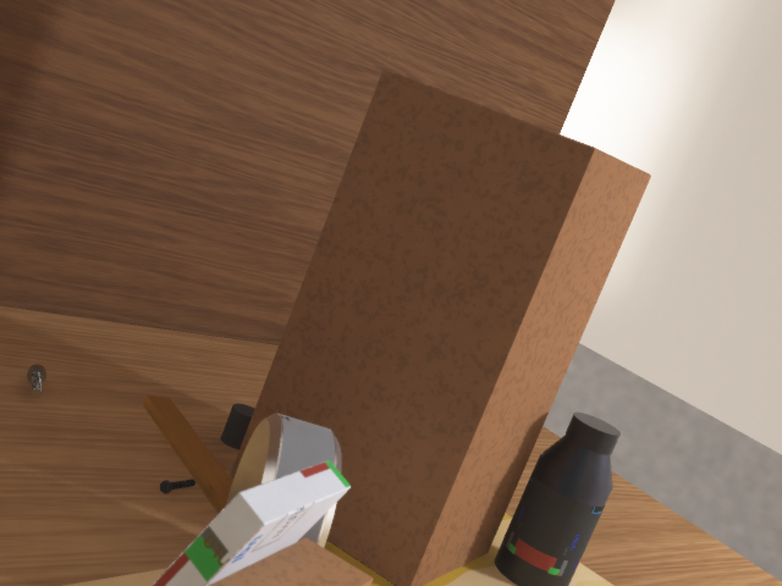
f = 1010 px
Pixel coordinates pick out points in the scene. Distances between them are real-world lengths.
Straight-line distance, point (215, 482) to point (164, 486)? About 31mm
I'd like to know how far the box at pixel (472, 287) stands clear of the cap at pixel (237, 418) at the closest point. About 23mm
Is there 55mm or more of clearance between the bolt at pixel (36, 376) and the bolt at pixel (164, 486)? Yes
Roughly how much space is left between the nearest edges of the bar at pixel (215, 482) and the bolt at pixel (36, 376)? About 64mm
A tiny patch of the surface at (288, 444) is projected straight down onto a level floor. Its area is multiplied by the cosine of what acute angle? About 25 deg
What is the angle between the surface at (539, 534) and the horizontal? About 90 deg
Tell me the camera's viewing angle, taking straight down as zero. About 80 deg
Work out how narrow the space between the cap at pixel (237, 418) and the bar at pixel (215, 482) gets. About 24mm
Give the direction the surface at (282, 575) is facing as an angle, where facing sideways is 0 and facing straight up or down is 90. About 90 deg
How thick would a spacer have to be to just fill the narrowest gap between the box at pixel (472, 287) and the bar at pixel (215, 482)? About 10mm
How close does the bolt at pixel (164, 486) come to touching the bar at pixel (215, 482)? About 5mm
